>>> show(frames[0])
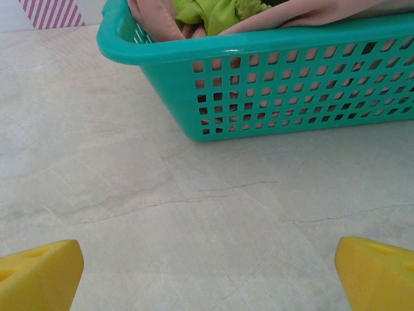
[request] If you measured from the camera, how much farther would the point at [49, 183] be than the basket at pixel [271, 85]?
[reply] 51 millimeters
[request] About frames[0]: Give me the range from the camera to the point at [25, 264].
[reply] 72 millimeters
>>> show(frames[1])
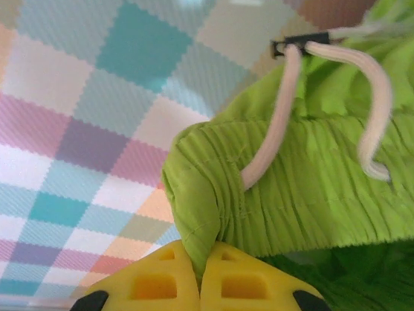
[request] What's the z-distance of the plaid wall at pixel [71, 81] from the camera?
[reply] 352 millimeters
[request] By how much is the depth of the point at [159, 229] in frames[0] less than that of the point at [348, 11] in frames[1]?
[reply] 175 millimeters
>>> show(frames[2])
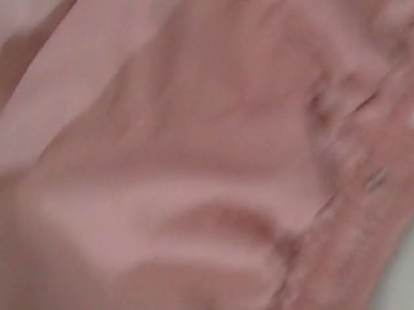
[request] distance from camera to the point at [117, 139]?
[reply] 254 millimeters
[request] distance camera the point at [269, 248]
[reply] 218 millimeters
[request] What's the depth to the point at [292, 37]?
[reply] 214 millimeters
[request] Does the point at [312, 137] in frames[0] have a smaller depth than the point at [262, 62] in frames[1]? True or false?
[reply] True
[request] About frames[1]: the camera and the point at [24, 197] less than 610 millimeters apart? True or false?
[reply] True
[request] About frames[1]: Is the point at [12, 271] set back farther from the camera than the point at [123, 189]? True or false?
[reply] True
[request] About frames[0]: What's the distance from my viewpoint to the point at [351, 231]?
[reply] 161 millimeters
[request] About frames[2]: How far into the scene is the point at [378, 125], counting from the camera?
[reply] 191 millimeters
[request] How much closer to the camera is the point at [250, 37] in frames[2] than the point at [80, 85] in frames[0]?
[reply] 70 millimeters
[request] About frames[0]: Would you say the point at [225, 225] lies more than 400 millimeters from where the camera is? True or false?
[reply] False
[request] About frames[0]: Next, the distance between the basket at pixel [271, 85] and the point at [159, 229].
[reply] 121 millimeters
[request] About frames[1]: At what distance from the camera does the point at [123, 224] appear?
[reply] 583 millimeters
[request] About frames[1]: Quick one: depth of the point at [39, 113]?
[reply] 375 millimeters
